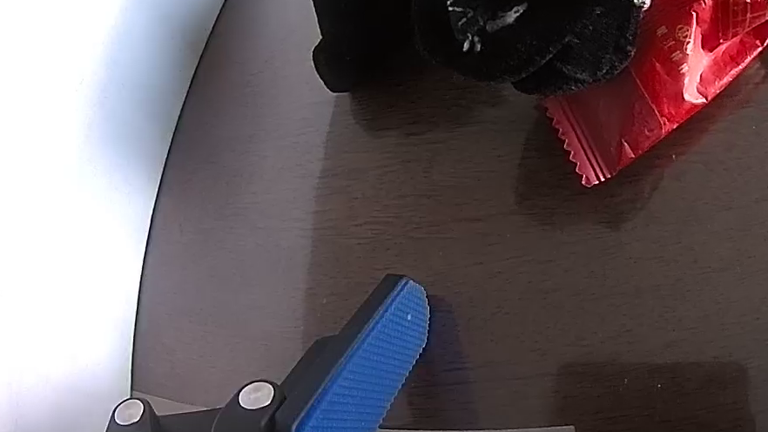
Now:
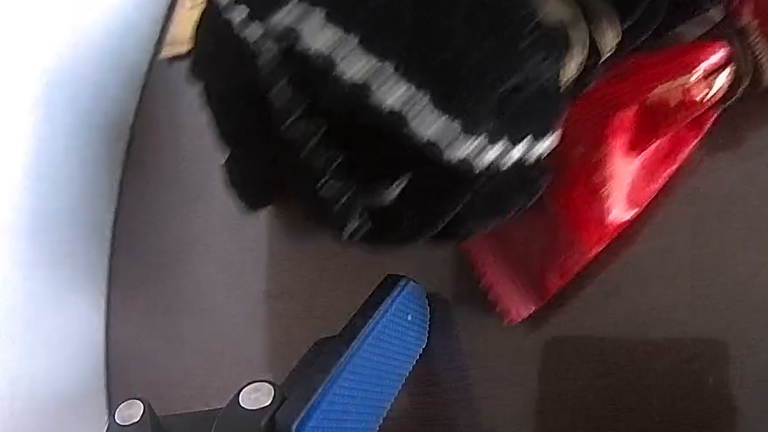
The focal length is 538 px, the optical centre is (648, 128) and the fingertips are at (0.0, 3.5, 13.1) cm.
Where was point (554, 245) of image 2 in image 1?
[630, 117]
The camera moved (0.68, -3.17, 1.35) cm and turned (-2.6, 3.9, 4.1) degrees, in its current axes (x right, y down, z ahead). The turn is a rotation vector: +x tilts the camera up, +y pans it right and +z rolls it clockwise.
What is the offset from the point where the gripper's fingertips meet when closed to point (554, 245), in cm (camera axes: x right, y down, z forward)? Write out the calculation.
In image 1: (630, 117)
Lens distortion: small
Corrected for the turn = (630, 117) rotated by (2.6, -3.9, -4.1) degrees = (592, 95)
Disparity in y = 95 - 245 = -150 px
Pixels from centre = 95 - 128 = -33 px
Depth = (focal length · move down - pixels from centre · move ahead) / disparity = (538 · (-3.17) - (-33) · 1.35) / (-150) = (-1705.46 - (-44.55)) / (-150) = -1660.91 / (-150) = 11.1 cm
Right of the camera = (x - centre x) · depth / focal length = (554 - 648) · 11.1 / 538 = -1.9 cm
Down from the camera = (y - centre y) · depth / focal length = (245 - 128) · 11.1 / 538 = 2.4 cm
From the fingertips = (right, down, depth) - fingertips = (-1.9, 2.4, 11.1) - (0.0, 3.5, 13.1) = (-1.9, -1.1, -2.0) cm
Would closing now pinch that exact spot? maybe
